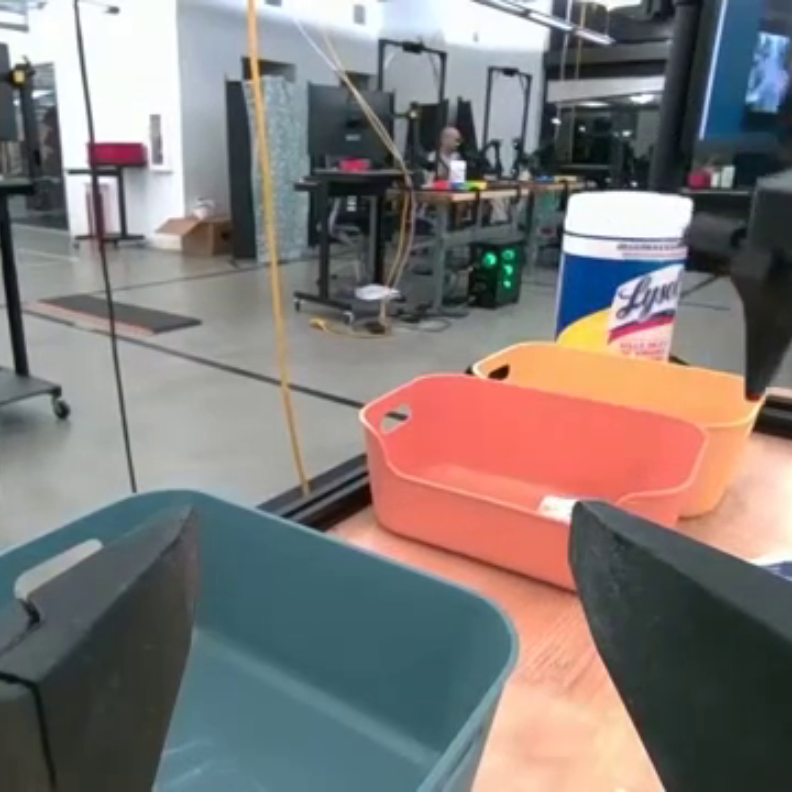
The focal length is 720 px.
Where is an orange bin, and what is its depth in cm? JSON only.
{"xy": [487, 449], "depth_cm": 56.3}
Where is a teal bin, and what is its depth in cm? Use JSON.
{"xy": [348, 667], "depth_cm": 32.0}
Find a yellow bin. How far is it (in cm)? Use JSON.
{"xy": [696, 394], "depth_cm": 59.0}
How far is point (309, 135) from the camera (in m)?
4.144
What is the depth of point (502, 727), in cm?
32.4
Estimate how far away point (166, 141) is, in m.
4.968
